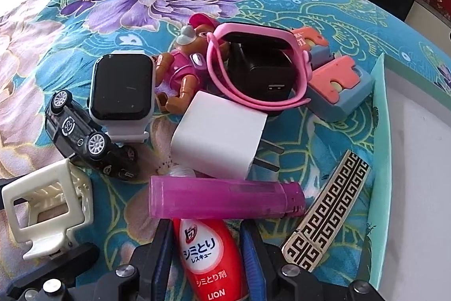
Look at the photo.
Q1. Along the viewing direction, how far away is the red bottle (cm)?
A1. 9.8

Q2. Looking at the picture, what's the actual width of the pink lighter (cm)?
A2. 1.8

Q3. Depth of the pink lighter from the viewer (cm)?
A3. 10.7

